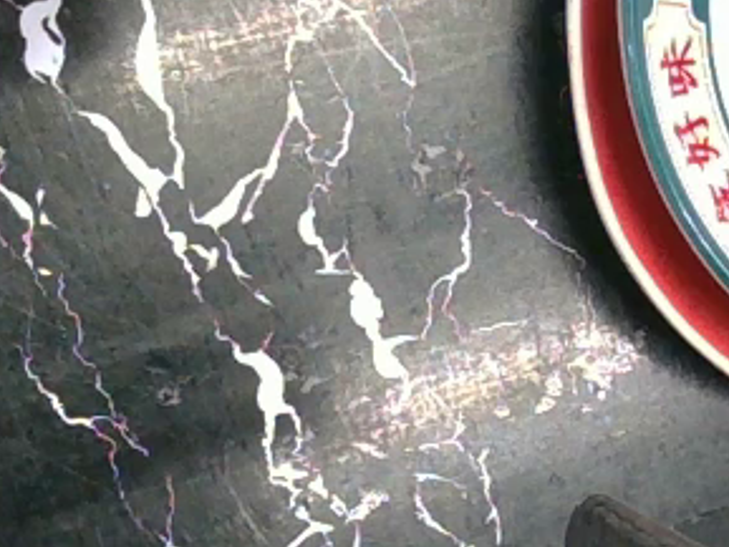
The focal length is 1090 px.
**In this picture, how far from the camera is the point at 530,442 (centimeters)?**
around 31.2 cm

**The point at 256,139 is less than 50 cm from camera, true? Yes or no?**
yes

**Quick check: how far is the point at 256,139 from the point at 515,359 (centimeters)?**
around 9.4 cm

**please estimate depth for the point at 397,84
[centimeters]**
around 30.3 cm

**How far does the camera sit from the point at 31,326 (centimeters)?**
around 28.8 cm

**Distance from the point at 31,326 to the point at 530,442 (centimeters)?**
around 14.3 cm

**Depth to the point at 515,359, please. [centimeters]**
around 31.1 cm

